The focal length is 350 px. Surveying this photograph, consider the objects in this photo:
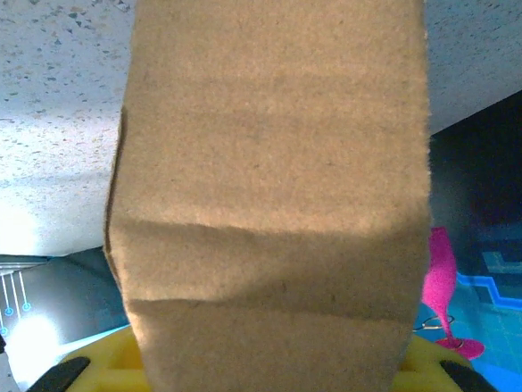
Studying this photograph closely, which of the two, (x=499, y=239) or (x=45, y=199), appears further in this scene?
(x=499, y=239)

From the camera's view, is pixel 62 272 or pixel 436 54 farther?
pixel 62 272

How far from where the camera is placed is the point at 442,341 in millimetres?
497

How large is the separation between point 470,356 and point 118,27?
20.92 inches

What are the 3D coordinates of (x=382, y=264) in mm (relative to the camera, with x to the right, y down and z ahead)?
(18, 10, 53)

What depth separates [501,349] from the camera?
56.9 cm

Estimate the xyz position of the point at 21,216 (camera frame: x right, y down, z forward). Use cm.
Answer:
(-23.9, 2.0, 34.0)

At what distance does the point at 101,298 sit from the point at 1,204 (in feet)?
2.066

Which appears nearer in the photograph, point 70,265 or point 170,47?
point 170,47

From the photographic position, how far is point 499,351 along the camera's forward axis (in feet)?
1.889

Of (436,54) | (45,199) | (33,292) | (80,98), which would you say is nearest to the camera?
(80,98)

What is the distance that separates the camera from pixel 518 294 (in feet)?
1.683

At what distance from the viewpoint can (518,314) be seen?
20.62 inches

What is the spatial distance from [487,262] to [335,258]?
612mm

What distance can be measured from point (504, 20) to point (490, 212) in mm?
390

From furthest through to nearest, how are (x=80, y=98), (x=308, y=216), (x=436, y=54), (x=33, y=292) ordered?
(x=33, y=292) > (x=436, y=54) > (x=80, y=98) > (x=308, y=216)

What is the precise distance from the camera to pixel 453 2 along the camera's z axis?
0.174m

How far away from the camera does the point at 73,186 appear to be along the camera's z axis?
0.292 metres

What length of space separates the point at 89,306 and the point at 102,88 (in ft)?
2.690

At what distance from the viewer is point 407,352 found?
6.4 centimetres

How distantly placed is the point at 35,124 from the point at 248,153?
0.542 ft

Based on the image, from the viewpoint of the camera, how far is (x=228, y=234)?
0.055 meters

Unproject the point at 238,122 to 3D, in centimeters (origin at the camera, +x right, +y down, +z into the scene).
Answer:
(-0.4, -1.2, 5.7)
